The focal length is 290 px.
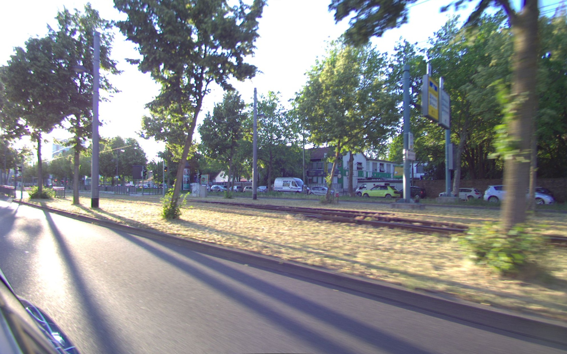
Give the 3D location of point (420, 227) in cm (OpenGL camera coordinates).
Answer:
(411, -147, -859)

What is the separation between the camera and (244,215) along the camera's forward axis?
39.6 ft

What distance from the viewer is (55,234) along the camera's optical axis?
8.28 metres

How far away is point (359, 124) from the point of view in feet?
59.8

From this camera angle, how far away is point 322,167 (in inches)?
2349

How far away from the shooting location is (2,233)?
881 centimetres

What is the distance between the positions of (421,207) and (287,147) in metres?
27.6

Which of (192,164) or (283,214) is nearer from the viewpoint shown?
(283,214)

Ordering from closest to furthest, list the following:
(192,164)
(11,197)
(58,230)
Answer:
(58,230)
(11,197)
(192,164)

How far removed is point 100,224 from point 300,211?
8225mm

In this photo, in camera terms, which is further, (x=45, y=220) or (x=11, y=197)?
(x=11, y=197)

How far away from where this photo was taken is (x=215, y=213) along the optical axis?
41.9 ft

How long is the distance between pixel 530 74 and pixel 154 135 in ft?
105

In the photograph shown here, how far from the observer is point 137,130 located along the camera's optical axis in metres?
31.8

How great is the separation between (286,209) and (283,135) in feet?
81.7

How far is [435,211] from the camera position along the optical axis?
44.4 ft

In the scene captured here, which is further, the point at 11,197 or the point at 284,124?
the point at 284,124

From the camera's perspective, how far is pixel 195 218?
10.9 metres

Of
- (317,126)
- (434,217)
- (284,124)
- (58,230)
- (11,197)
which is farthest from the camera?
(284,124)

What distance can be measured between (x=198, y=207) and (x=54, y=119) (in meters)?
8.32

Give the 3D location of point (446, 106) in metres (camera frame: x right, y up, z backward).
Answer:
(11.36, 4.56, -19.97)

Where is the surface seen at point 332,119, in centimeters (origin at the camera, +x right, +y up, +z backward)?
(317, 327, -1761)

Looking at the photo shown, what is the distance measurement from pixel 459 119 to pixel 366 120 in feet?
41.7
